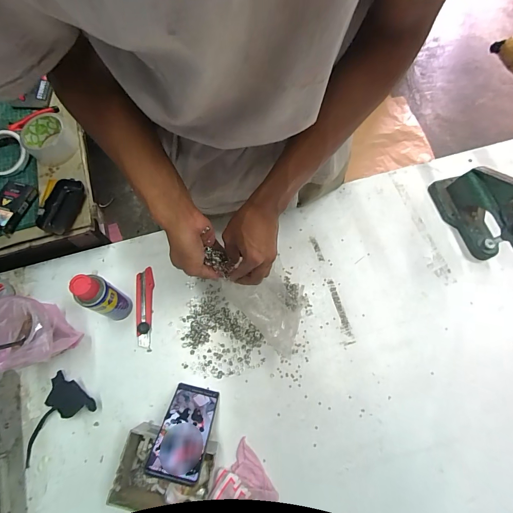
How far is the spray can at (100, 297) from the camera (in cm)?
53.0
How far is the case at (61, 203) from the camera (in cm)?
57.2
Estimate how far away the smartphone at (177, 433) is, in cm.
48.1
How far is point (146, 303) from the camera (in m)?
0.594
